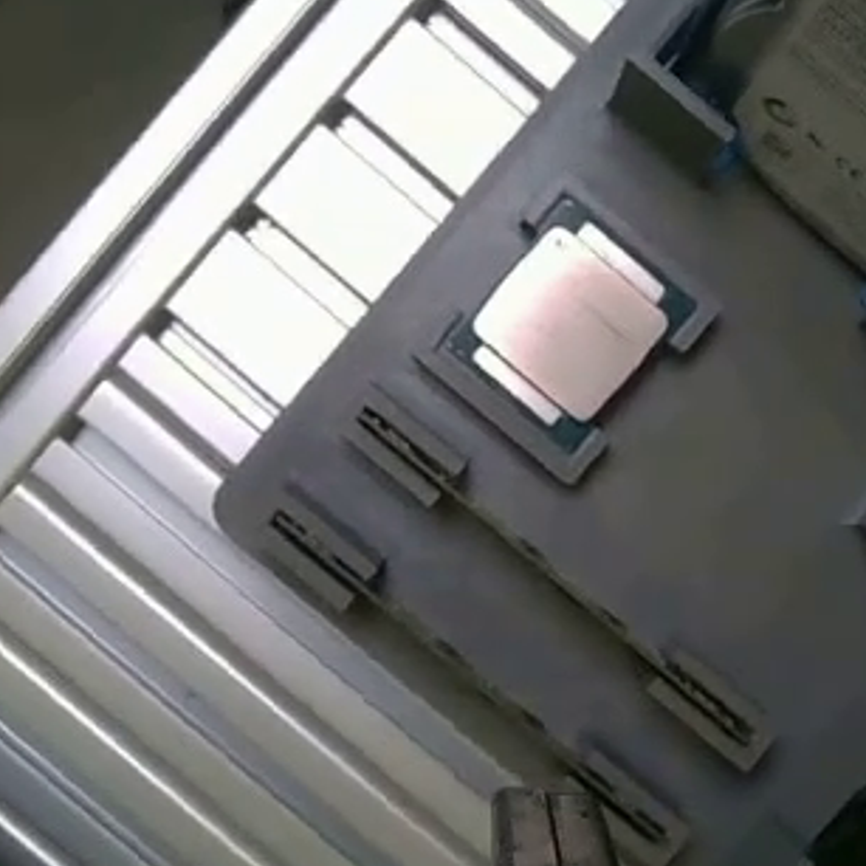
| true width of the processor chip @ x=562, y=320 | 4 cm |
| the processor chip @ x=562, y=320 camera depth | 30 cm |
